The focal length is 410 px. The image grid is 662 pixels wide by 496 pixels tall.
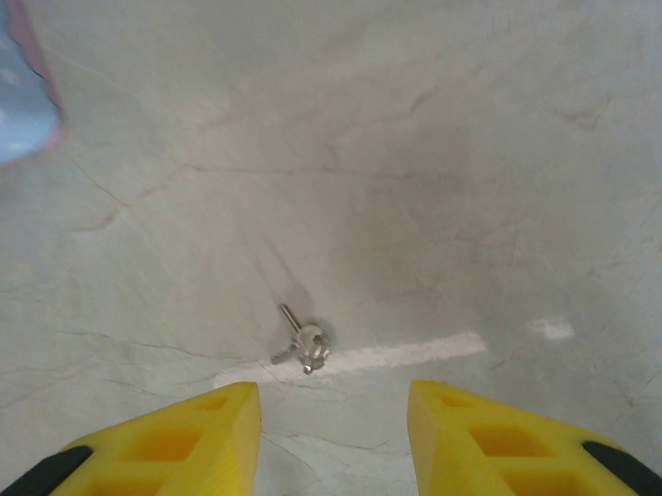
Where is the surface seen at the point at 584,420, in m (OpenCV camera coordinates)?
(0.096, 0.064, 0.150)

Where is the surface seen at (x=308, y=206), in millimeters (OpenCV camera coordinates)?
(-7, -17, 157)

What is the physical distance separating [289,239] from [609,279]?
0.116m

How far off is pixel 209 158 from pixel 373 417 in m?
0.126

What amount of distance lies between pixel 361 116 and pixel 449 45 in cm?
3.6

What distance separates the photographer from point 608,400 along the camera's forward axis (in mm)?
147

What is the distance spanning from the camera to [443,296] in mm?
153

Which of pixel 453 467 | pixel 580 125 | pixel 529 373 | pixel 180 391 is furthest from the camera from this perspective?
pixel 180 391

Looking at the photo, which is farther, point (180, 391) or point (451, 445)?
point (180, 391)

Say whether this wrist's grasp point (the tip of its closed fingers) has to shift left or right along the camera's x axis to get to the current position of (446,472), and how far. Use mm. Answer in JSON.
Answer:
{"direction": "right", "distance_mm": 18}

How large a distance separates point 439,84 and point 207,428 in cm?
12.5

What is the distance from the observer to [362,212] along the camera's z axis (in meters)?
0.153

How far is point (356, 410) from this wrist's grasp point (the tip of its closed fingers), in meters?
0.085

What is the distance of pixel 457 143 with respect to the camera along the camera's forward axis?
5.52 inches

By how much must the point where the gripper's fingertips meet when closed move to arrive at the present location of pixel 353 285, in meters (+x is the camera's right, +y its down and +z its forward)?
(0.009, -0.021, 0.067)

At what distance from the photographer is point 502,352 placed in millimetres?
152

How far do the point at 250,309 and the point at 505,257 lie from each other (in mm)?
102

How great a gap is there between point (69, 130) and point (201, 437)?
16.0cm

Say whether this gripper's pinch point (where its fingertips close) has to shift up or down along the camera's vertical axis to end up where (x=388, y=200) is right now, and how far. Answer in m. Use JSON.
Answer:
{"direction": "up", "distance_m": 0.053}

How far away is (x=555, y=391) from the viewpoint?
0.151 meters

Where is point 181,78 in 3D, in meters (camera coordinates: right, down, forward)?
(-0.056, -0.067, 0.157)

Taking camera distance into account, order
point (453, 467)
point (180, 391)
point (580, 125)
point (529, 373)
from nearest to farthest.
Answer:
point (453, 467)
point (580, 125)
point (529, 373)
point (180, 391)

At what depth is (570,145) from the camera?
0.133 metres

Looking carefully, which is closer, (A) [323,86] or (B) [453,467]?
(B) [453,467]

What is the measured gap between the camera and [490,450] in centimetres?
7.3

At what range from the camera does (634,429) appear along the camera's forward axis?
148 mm

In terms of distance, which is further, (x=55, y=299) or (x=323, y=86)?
(x=55, y=299)
